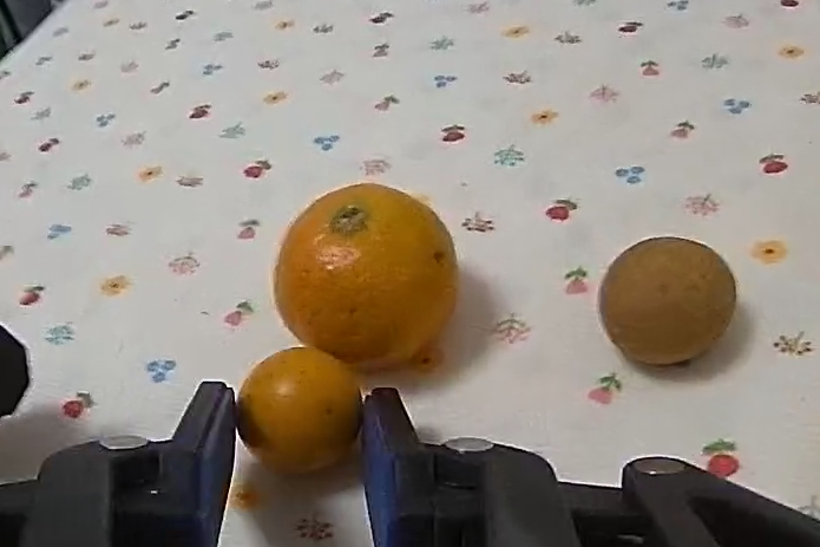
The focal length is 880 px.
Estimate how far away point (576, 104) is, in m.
0.239
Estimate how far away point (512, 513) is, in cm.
8.2
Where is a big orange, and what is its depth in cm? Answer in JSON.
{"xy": [365, 275], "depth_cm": 17.0}
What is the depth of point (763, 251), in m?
0.179
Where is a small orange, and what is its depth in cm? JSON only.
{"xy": [300, 408], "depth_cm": 13.7}
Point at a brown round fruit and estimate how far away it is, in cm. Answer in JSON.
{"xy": [669, 299], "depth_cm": 15.6}
